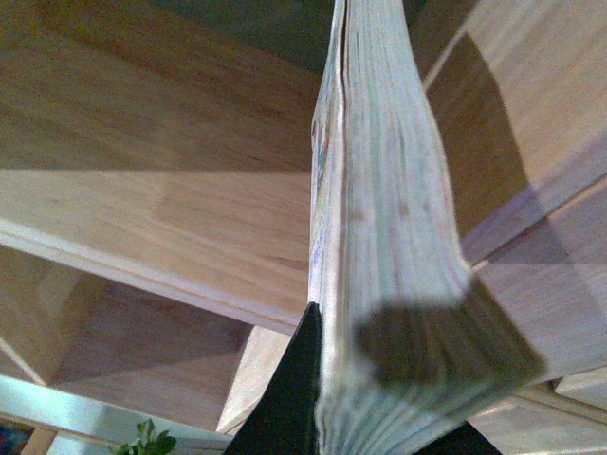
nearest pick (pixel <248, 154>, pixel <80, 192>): Pixel <80, 192>
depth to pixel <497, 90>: 17 centimeters
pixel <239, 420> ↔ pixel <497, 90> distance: 58 centimeters
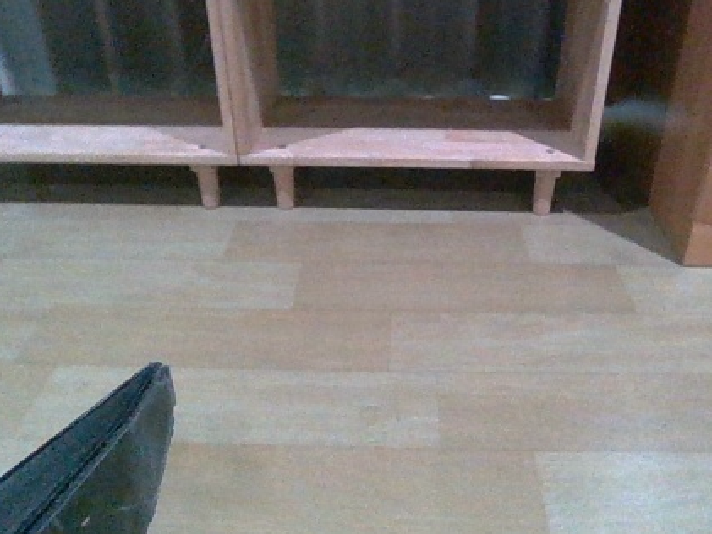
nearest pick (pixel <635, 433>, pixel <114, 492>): Pixel <114, 492>
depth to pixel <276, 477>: 74 centimeters
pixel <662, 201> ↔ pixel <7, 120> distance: 121 centimeters
